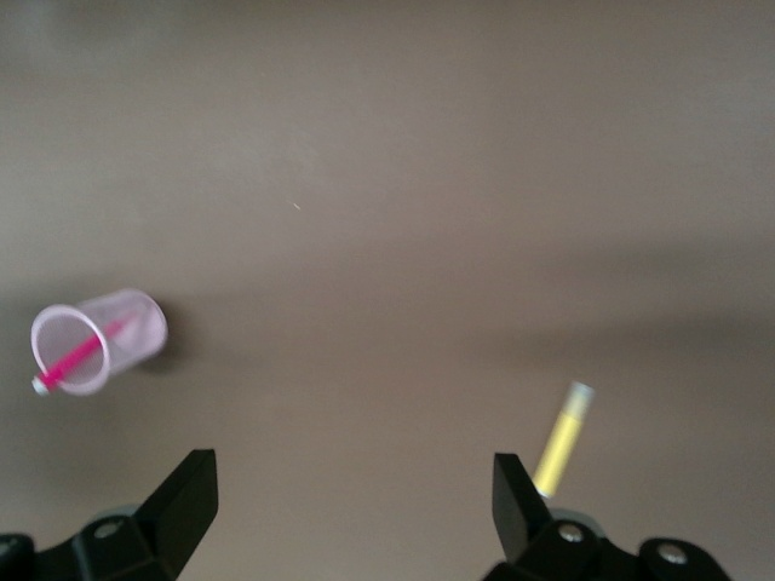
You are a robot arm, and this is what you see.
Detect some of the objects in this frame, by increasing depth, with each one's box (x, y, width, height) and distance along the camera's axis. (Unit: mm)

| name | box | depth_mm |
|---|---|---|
| pink marker | [31, 317, 101, 78] | 473 |
| yellow marker | [534, 382, 61, 115] | 494 |
| clear plastic cup | [31, 289, 136, 107] | 497 |

